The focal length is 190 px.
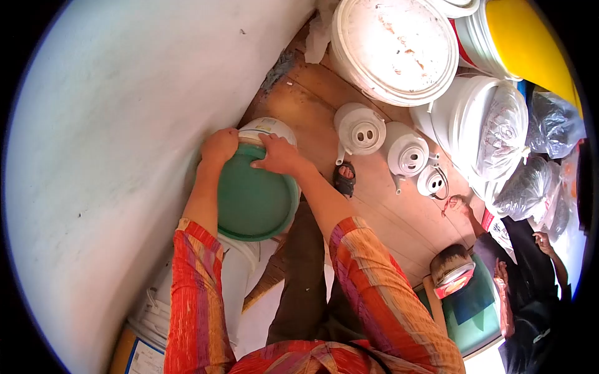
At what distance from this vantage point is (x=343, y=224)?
0.279m

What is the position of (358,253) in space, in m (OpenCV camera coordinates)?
(0.083, 0.092, 0.249)

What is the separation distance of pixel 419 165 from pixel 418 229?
2.184 feet

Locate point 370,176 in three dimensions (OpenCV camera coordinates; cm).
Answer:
(33.2, -5.2, 85.1)

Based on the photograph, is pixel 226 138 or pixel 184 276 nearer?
pixel 184 276

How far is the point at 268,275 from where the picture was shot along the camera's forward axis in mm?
832

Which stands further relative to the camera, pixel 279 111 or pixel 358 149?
pixel 279 111

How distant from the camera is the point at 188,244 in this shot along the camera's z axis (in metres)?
0.258

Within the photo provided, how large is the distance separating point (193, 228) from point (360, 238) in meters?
0.263

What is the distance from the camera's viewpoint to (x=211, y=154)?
36.0cm

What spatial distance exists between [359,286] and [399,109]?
749 mm

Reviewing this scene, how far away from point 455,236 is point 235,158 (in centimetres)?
149.3

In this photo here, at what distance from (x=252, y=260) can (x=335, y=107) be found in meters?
0.665

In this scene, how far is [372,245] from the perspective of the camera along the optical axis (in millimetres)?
253

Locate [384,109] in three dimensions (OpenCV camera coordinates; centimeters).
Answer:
(34.9, -32.1, 68.4)

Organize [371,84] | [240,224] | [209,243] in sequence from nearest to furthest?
[209,243], [371,84], [240,224]

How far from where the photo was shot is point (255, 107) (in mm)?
718

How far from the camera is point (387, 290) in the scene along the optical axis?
198 mm

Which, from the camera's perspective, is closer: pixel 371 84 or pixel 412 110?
pixel 371 84

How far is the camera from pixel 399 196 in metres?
0.914

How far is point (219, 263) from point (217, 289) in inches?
2.19

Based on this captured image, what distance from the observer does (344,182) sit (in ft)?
2.743

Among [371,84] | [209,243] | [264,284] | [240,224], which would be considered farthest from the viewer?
[264,284]
